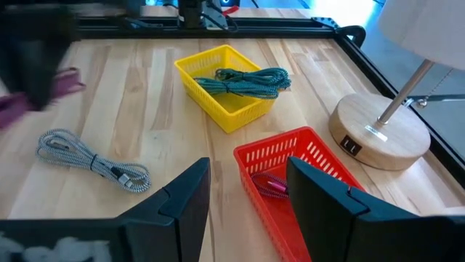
Q: Sideways adjustment for the red basket at <260, 156>?
A: right by 0.025 metres
Q: Is the yellow basket at <231, 118> further left than the gripper is? True or false?
A: true
